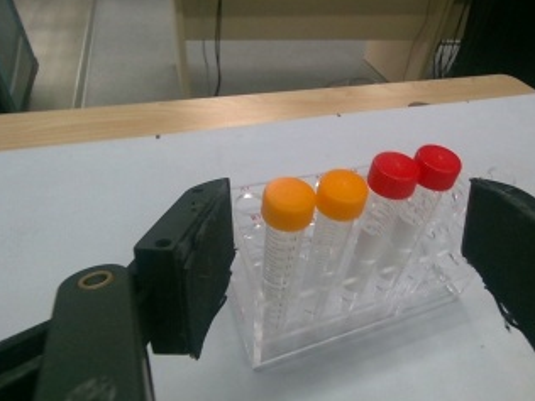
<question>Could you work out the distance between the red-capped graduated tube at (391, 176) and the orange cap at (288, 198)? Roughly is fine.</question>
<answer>4 cm</answer>
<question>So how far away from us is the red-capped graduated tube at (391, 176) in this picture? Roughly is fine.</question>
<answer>15 cm</answer>
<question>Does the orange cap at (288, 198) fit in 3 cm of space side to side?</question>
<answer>yes</answer>
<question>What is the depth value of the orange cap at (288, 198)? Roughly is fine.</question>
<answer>14 cm</answer>
